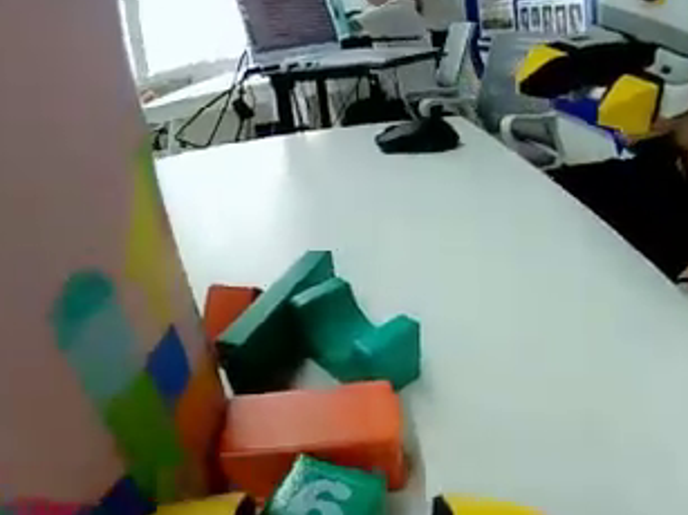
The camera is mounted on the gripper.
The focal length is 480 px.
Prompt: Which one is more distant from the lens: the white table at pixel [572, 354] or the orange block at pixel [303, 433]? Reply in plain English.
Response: For the white table at pixel [572, 354] versus the orange block at pixel [303, 433], the deeper object is the white table.

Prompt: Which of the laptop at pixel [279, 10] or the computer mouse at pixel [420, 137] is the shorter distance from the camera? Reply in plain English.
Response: From the camera's viewpoint, the closer of the laptop at pixel [279, 10] and the computer mouse at pixel [420, 137] is the computer mouse.

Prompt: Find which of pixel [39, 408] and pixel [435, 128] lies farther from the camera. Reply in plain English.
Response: Between pixel [39, 408] and pixel [435, 128], the object deeper in the scene is pixel [435, 128].

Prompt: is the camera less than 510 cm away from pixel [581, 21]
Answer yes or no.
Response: Yes

